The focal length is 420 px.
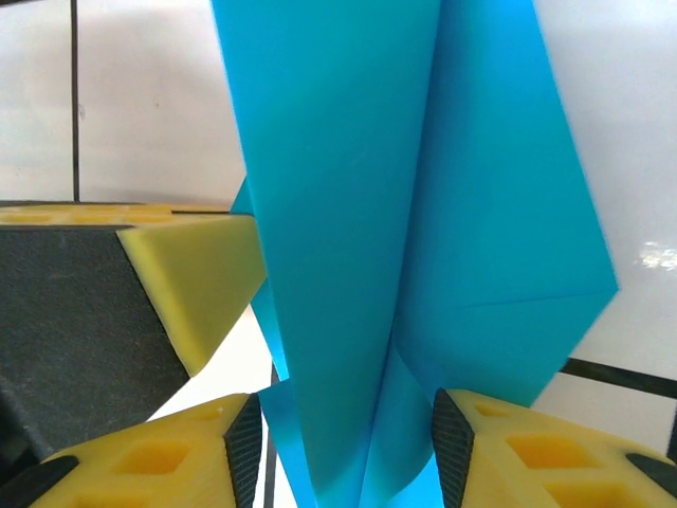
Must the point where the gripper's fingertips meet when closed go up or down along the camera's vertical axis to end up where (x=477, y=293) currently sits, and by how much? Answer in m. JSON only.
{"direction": "up", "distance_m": 0.026}

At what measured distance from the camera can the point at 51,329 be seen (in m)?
0.078

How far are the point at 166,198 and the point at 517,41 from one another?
116mm

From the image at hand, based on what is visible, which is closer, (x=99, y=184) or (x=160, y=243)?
(x=160, y=243)

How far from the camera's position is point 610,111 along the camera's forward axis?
0.281 ft

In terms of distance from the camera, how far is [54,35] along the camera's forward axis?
161 millimetres

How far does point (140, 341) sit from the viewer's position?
85mm

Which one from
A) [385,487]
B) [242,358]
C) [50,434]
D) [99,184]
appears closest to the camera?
[50,434]

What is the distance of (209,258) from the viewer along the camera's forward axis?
0.095 meters

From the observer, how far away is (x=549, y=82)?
8.1 centimetres

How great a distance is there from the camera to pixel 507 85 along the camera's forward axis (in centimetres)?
8.2

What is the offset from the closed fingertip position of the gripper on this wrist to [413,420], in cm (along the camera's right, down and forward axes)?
(1.6, 0.5, 0.9)

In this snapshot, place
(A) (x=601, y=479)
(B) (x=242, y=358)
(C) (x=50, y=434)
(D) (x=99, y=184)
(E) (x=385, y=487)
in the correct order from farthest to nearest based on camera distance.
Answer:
(D) (x=99, y=184) > (B) (x=242, y=358) > (E) (x=385, y=487) > (C) (x=50, y=434) > (A) (x=601, y=479)

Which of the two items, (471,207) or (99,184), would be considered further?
(99,184)

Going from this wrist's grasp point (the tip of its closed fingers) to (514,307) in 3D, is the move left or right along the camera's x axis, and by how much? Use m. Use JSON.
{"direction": "right", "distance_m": 0.037}

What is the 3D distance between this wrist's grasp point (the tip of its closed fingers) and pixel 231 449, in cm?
2.9

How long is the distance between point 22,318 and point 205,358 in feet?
0.114

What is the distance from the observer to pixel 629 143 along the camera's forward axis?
85 mm

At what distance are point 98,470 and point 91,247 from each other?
0.039 meters

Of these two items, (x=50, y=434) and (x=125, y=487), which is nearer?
(x=125, y=487)

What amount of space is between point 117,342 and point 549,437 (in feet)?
0.268

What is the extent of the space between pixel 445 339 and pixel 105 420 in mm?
76

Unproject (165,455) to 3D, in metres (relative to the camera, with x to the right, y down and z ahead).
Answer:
(-0.030, 0.034, 0.072)

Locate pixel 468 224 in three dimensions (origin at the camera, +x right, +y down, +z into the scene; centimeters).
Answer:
(2.9, -0.7, 9.2)

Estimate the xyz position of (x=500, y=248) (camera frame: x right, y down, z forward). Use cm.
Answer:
(3.5, -0.2, 9.0)

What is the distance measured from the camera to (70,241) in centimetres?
7.6

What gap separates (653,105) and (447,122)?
4.0cm
